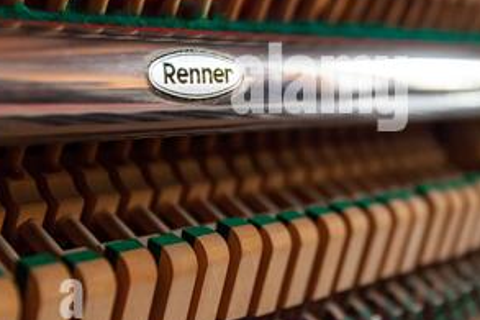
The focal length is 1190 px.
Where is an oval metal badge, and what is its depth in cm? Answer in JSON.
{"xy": [195, 74], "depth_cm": 36.3}
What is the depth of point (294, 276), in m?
0.401
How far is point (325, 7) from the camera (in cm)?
44.9
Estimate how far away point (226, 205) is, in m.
0.413
